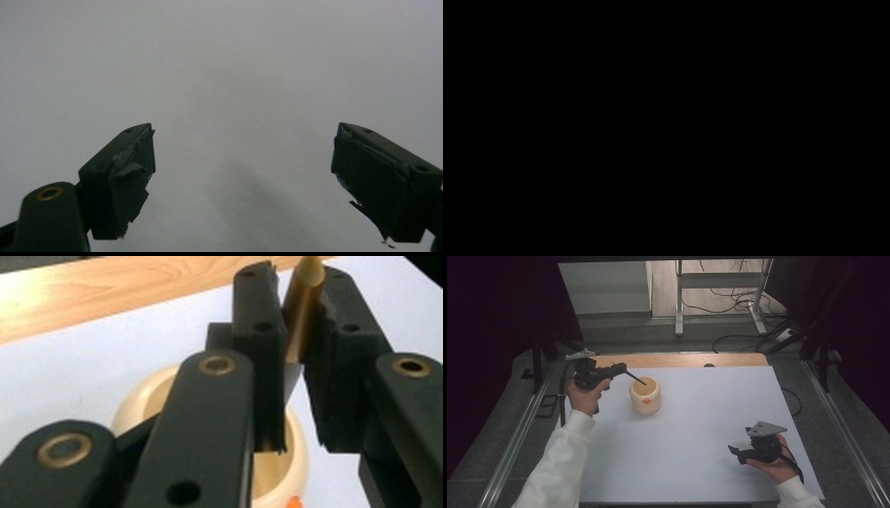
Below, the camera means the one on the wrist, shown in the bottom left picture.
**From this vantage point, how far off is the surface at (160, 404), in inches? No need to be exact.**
around 9 inches

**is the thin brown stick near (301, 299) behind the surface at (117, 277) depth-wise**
no

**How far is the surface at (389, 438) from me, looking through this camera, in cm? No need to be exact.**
around 8 centimeters

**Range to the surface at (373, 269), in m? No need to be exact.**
around 0.58 meters

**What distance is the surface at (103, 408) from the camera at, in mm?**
around 326 millimeters

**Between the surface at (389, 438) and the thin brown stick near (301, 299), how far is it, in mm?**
around 38 millimeters

